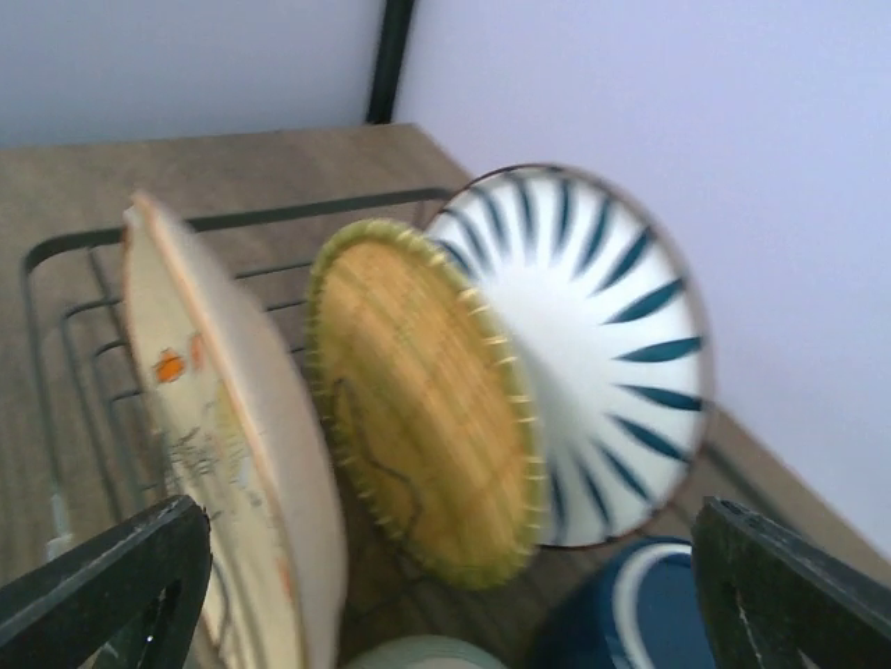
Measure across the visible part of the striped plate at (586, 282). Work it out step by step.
Real size ≈ 17.9 cm
Edges: (527, 166), (654, 511)
Size in pixels = sqrt((654 - 527)^2 + (511 - 166)^2) = 368 px
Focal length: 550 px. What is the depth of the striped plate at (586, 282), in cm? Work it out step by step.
Distance from the camera = focal length * real size / size in pixels = 550 * 17.9 / 368 = 26.8 cm
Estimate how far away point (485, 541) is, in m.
0.235
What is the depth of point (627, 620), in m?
0.205
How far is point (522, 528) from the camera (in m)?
0.211
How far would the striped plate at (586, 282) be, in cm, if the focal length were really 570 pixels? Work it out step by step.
Distance from the camera = focal length * real size / size in pixels = 570 * 17.9 / 368 = 27.7 cm
